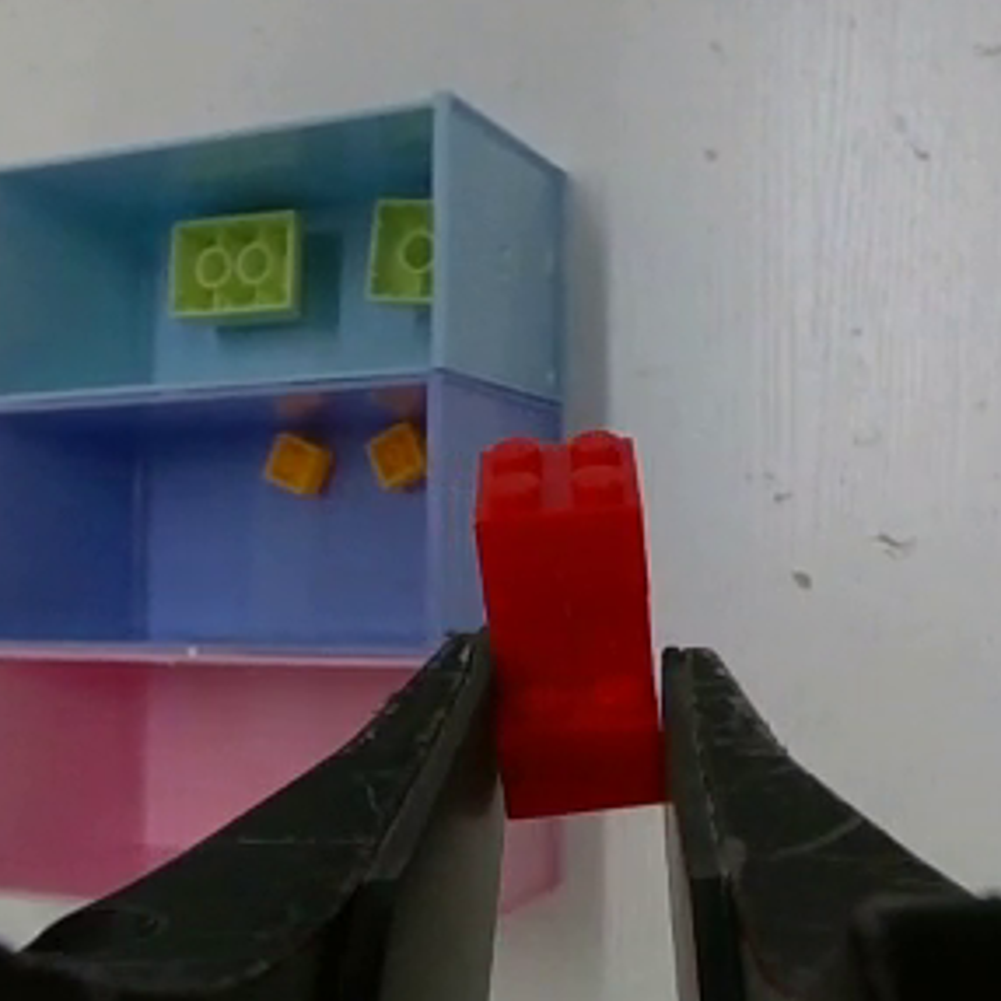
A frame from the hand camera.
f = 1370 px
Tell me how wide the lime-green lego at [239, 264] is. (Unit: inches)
1.3 inches
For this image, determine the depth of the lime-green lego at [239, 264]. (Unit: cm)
44.0 centimeters
